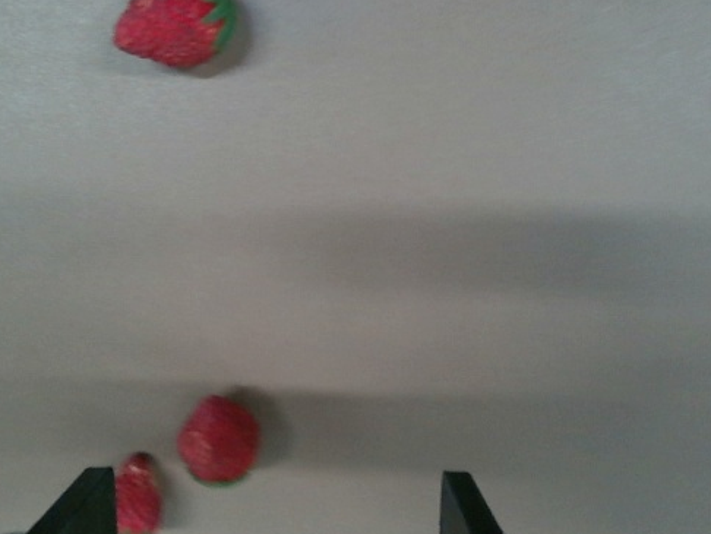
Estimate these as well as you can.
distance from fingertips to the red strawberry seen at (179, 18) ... 145 mm
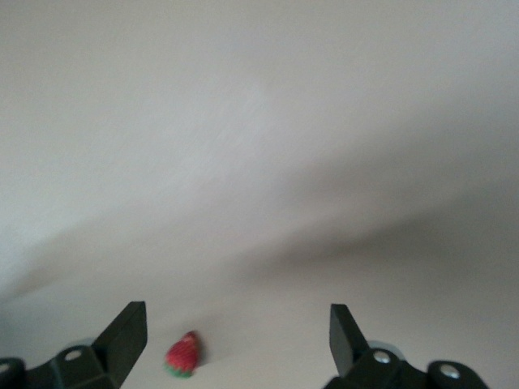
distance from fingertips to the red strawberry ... 165 mm
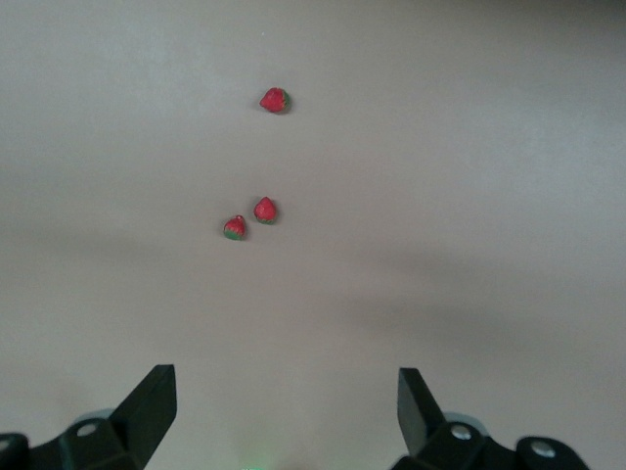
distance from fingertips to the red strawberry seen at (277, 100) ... 422 mm
